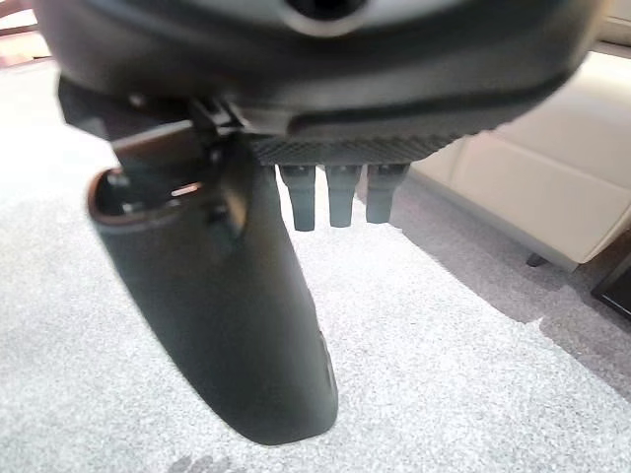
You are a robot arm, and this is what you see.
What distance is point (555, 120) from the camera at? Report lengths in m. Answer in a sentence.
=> Point (555, 120) lies at roughly 0.433 meters from the camera.
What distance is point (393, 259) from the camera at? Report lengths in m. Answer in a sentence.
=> Point (393, 259) lies at roughly 0.631 meters from the camera.
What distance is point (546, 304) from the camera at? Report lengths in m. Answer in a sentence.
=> Point (546, 304) lies at roughly 0.537 meters from the camera.
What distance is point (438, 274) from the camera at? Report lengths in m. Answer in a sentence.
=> Point (438, 274) lies at roughly 0.597 meters from the camera.
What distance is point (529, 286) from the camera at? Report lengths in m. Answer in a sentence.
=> Point (529, 286) lies at roughly 0.567 meters from the camera.
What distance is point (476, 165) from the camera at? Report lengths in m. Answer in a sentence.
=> Point (476, 165) lies at roughly 0.569 meters from the camera.
